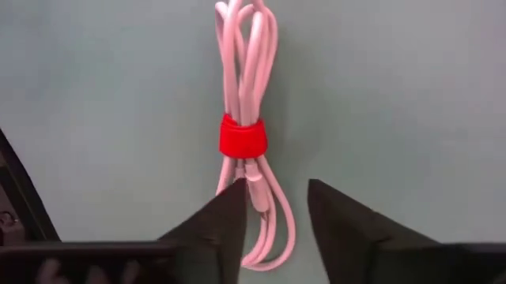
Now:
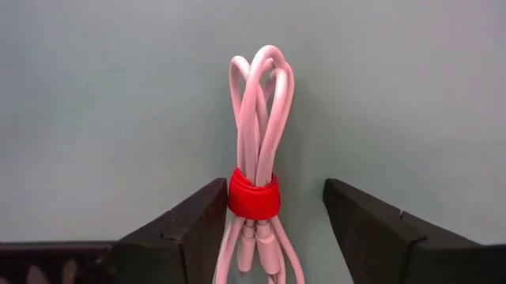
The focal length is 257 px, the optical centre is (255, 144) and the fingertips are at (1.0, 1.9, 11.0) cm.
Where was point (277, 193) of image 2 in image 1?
[264, 135]
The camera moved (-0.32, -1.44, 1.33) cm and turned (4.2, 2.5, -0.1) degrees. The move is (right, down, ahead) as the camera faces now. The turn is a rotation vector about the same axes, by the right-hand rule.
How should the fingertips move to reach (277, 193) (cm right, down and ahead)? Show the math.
Match in image 1: (264, 135)
Lens distortion: small
Corrected for the turn = (264, 135) rotated by (-4.2, -2.5, 0.1) degrees = (253, 154)
Disparity in y = 154 - 193 = -39 px
Pixels from centre = 154 - 144 = 10 px
Depth = (focal length * move down - pixels from centre * move ahead) / disparity = (257 * (-1.44) - 10 * 1.33) / (-39) = (-370.08 - 13.3) / (-39) = -383.38 / (-39) = 9.8 cm
Right of the camera = (x - centre x) * depth / focal length = (277 - 255) * 9.8 / 257 = 0.8 cm
Down from the camera = (y - centre y) * depth / focal length = (193 - 144) * 9.8 / 257 = 1.9 cm
Offset = (right, down, depth) - fingertips = (0.8, 1.9, 9.8) - (1.0, 1.9, 11.0) = (-0.2, 0.0, -1.2) cm
Would closing now pinch that exact spot? yes
